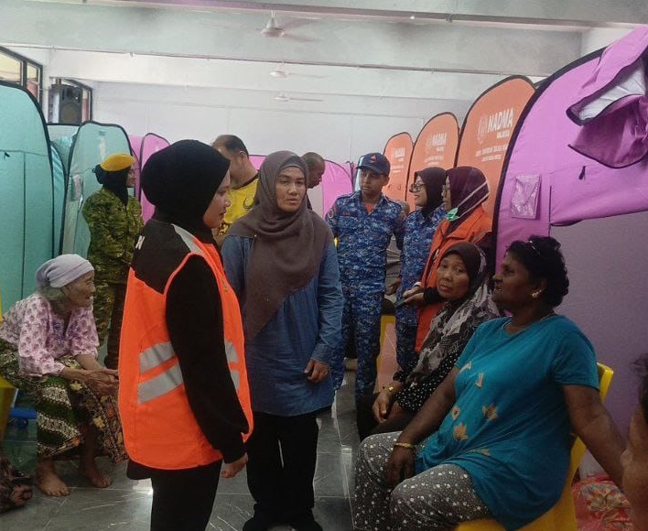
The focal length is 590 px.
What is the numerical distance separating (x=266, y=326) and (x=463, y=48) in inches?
194

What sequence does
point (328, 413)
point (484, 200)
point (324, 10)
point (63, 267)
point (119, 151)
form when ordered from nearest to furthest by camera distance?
1. point (63, 267)
2. point (484, 200)
3. point (328, 413)
4. point (324, 10)
5. point (119, 151)

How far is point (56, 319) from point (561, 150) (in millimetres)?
1998

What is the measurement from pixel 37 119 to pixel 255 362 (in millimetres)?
2233

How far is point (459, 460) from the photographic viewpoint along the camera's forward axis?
1.54 m

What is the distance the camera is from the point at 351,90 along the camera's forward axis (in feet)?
28.0

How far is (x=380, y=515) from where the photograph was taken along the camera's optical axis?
177 cm

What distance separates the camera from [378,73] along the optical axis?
27.2 feet

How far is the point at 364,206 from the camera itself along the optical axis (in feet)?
10.3

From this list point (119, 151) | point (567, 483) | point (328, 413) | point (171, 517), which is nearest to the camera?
point (171, 517)

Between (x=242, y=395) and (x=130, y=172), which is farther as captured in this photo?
(x=130, y=172)

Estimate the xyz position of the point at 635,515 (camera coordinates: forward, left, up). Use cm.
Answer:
(84, -45, -36)

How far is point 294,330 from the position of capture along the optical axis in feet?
6.17

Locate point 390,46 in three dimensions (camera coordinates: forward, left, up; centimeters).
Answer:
(589, -67, 220)

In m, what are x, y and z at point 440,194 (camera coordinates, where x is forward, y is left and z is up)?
(3.08, -0.61, 0.37)

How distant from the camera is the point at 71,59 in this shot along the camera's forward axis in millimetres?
8273

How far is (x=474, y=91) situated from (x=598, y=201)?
7.02m

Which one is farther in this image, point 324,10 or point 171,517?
point 324,10

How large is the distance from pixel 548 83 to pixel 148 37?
4732mm

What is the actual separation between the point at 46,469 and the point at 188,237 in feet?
5.33

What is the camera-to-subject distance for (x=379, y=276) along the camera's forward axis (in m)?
3.08

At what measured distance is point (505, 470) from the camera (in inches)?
57.9
